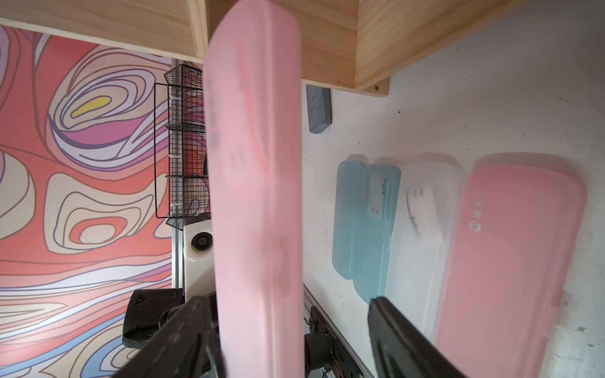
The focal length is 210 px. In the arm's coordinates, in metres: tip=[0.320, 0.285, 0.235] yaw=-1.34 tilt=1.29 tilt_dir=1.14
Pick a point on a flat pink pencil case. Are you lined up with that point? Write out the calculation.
Flat pink pencil case: pixel (510, 261)
Where the gripper would land if lowered straight down: (550, 277)
Error right in the image ≈ -0.023 m
Error up in the image ≈ 0.007 m
Image right, in the arm's axes = (cos(yaw), sin(yaw)) = (cos(-1.34), sin(-1.34)) = (0.229, -0.973)
Image up, in the arm's axes = (-sin(yaw), cos(yaw)) = (0.973, 0.229)
Move = error right × image right + error up × image up = -0.023 × (0.229, -0.973) + 0.007 × (0.973, 0.229) = (0.002, 0.024) m
New position = tip + move = (0.320, 0.285) + (0.002, 0.024) = (0.322, 0.309) m
Distance to move = √(0.002² + 0.024²) = 0.024 m
Lined up (within 0.02 m)? 0.024 ≥ 0.02, so no
